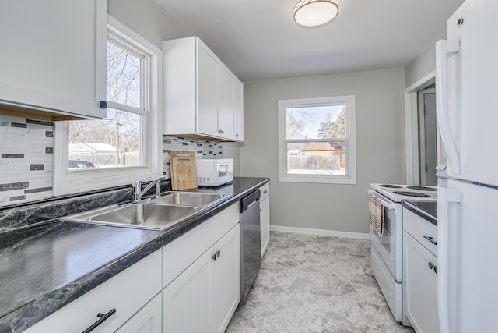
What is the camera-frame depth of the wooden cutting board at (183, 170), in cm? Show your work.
Edges: (181, 151), (184, 190)
Physical size across the view ≈ 35.6 cm
Size in pixels = sqrt((184 - 181)^2 + (190 - 151)^2) = 39 px
Focal length ≈ 230 px
Distance from the camera = focal length * physical size / size in pixels = 230 * 35.6 / 39 = 209.9 cm
